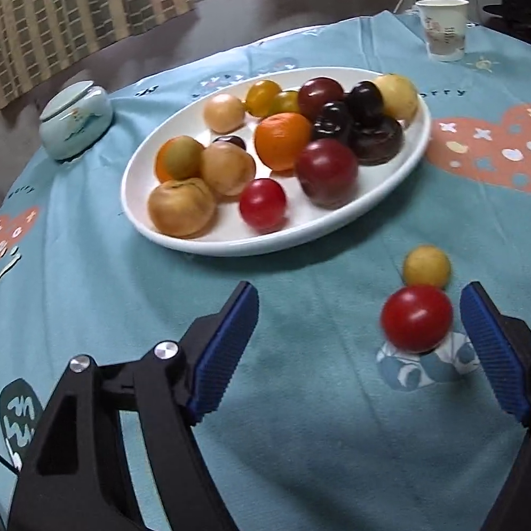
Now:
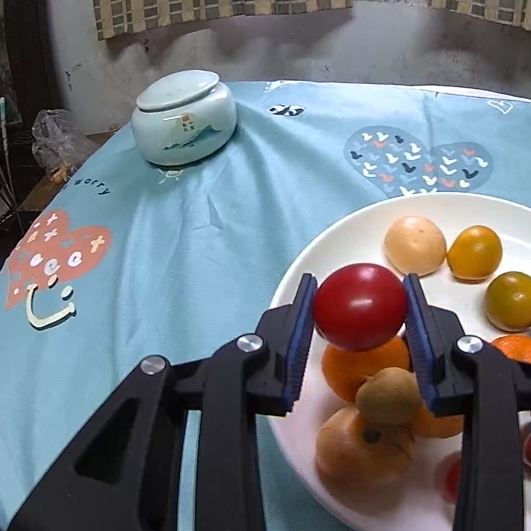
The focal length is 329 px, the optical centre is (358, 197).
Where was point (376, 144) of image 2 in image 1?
[210, 85]
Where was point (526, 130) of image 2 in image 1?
[336, 39]
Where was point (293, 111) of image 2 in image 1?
[151, 89]
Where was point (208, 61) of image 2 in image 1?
hidden
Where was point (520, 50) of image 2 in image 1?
out of view
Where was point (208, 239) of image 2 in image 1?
[101, 173]
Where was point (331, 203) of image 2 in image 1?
hidden
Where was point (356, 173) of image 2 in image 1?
hidden
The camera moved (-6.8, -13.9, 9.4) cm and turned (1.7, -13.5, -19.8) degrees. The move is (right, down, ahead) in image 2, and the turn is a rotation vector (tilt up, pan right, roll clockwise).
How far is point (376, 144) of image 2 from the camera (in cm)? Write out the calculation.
In image 1: (210, 85)
Lens distortion: too large to triangulate
Estimated depth ≈ 37.8 cm
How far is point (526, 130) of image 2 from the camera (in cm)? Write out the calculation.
In image 1: (336, 39)
Lens distortion: too large to triangulate
Estimated depth ≈ 41.5 cm
